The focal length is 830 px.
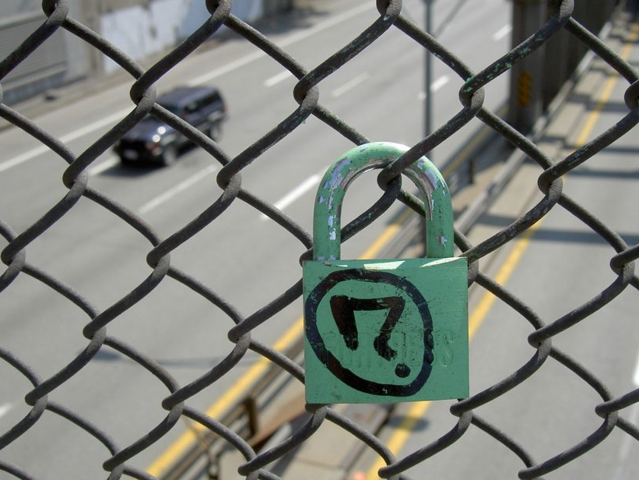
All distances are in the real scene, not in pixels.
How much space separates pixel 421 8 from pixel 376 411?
29.3 meters

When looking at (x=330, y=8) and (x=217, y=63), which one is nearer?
(x=217, y=63)

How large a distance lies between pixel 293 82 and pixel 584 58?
10.5 meters

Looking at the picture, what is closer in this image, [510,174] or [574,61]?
[510,174]

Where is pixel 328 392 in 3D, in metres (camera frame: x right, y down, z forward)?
(0.02, 0.29, 1.60)

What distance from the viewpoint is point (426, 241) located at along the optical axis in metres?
1.63

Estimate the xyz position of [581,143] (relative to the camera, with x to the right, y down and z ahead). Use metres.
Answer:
(6.34, -2.33, 20.17)

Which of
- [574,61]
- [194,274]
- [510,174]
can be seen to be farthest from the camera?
[574,61]

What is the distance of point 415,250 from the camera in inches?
608

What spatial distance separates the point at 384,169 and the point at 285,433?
7478 millimetres

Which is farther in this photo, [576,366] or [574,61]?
[574,61]

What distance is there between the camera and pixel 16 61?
1647 mm

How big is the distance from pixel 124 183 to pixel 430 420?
11583 mm

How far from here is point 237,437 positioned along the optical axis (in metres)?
2.03

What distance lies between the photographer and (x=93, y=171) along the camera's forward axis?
67.0 ft

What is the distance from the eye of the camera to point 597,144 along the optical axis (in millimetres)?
1606

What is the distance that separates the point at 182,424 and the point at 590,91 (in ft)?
62.0

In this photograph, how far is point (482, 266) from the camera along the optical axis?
47.1 ft

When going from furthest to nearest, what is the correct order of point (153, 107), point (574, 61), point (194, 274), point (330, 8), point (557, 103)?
point (330, 8) > point (574, 61) > point (557, 103) > point (194, 274) > point (153, 107)

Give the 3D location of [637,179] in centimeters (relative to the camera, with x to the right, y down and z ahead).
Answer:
(730, -139, 1911)

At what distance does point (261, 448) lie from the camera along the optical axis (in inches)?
365

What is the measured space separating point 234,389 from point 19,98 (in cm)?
1641

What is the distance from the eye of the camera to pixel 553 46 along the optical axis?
2436 cm
